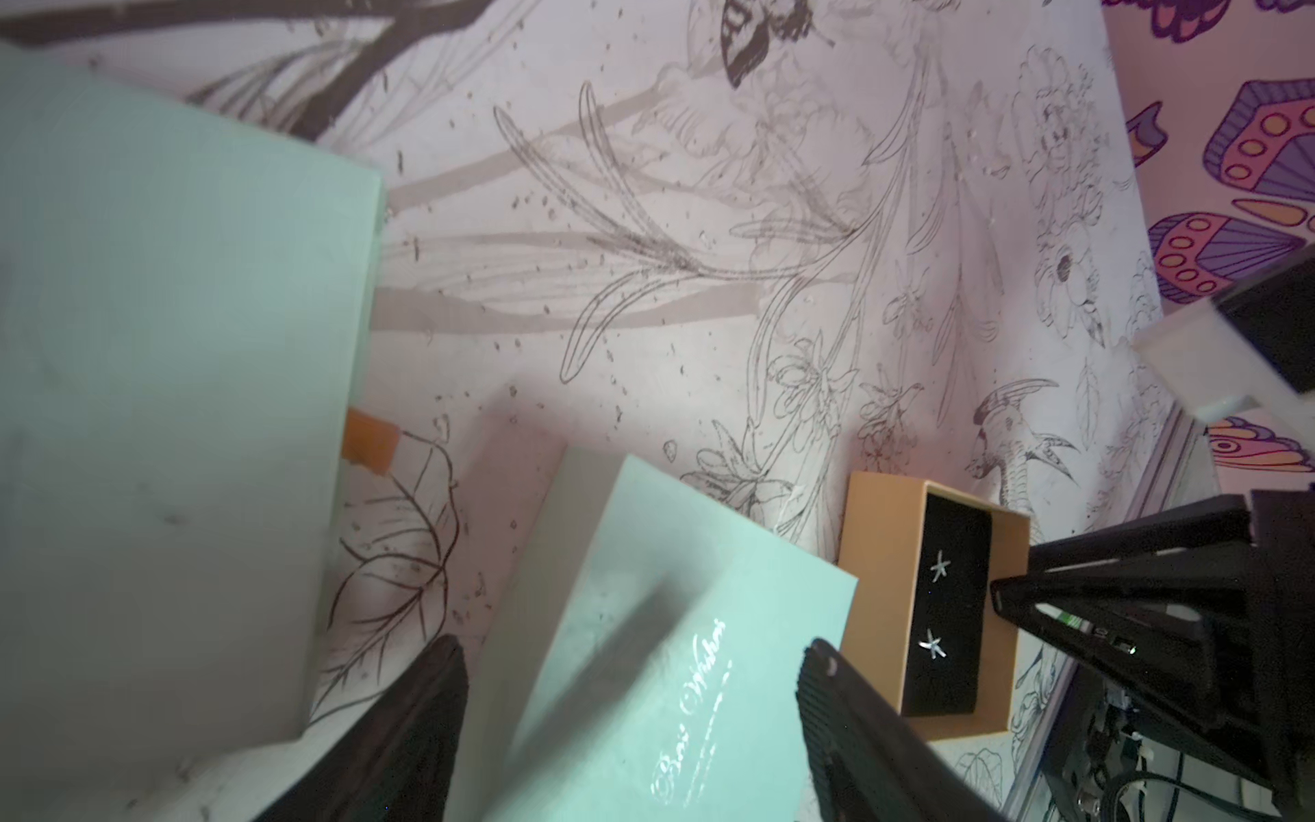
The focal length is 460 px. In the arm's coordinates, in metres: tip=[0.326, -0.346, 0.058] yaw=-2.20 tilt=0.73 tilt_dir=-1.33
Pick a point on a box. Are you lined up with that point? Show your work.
Box: at (887, 557)
Where the gripper would land if lowered vertically: (616, 648)
Error right in the picture ≈ 0.125 m
Error up in the picture ≈ 0.000 m
Picture right, in the arm's axes = (cos(yaw), sin(yaw)) = (cos(-2.20), sin(-2.20)) = (-0.589, -0.808)
Picture up, in the arm's axes = (-sin(yaw), cos(yaw)) = (0.808, -0.589)
Move = error right * picture right + error up * picture up = 0.125 * (-0.589, -0.808) + 0.000 * (0.808, -0.589) = (-0.074, -0.101) m
New position = tip + move = (0.326, -0.346) + (-0.074, -0.101) = (0.252, -0.447) m
Distance to move = sqrt((-0.074)^2 + (-0.101)^2) = 0.125 m
Lined up (within 0.02 m)? 0.125 >= 0.02, so no
